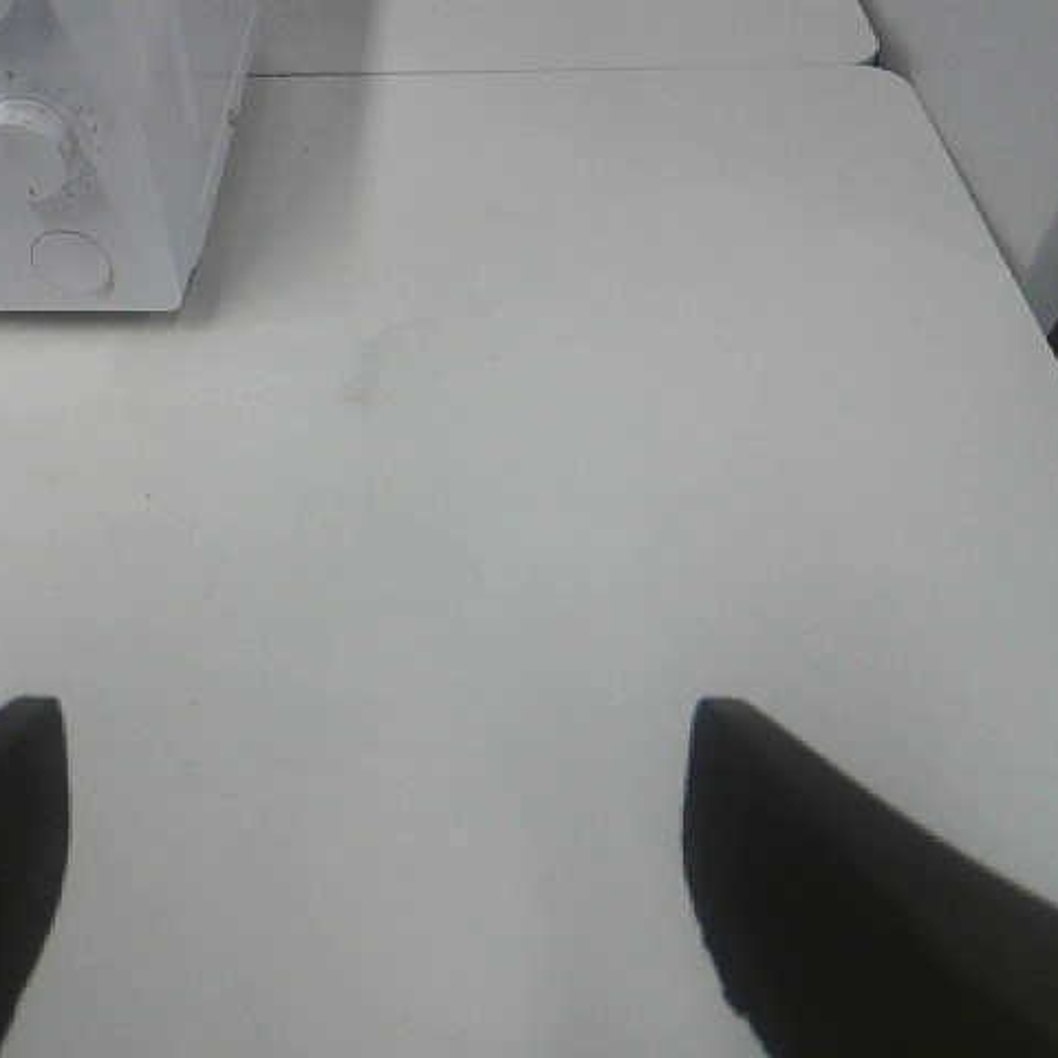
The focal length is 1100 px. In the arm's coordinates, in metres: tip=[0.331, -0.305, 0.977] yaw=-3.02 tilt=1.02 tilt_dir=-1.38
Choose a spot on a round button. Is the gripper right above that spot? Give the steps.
Round button: pixel (71, 261)
Going straight down, the gripper lands: below the image
Offset right in the image ≈ -0.158 m
Offset up in the image ≈ 0.342 m
Image right, in the arm's axes = (cos(yaw), sin(yaw)) = (cos(-3.02), sin(-3.02)) = (-0.993, -0.121)
Image up, in the arm's axes = (-sin(yaw), cos(yaw)) = (0.121, -0.993)
Move = offset right × image right + offset up × image up = -0.158 × (-0.993, -0.121) + 0.342 × (0.121, -0.993) = (0.198, -0.320) m
New position = tip + move = (0.331, -0.305) + (0.198, -0.320) = (0.529, -0.625) m
Distance to move = √(0.198² + (-0.320)²) = 0.376 m
Lined up (within 0.02 m)? 0.376 ≥ 0.02, so no
